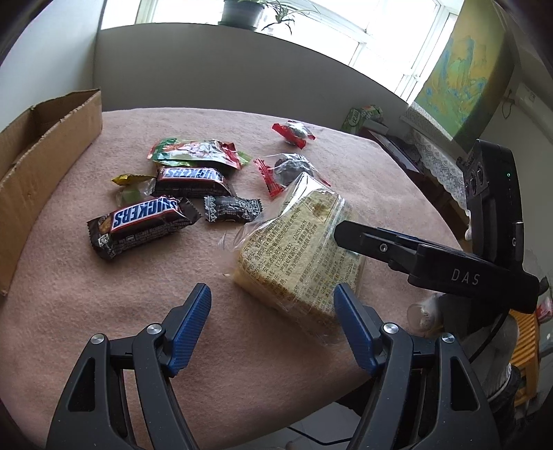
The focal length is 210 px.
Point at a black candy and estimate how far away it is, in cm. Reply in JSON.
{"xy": [232, 207], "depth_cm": 16.9}
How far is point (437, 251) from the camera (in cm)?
7.4
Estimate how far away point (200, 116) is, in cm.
28.9
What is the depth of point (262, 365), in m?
0.107
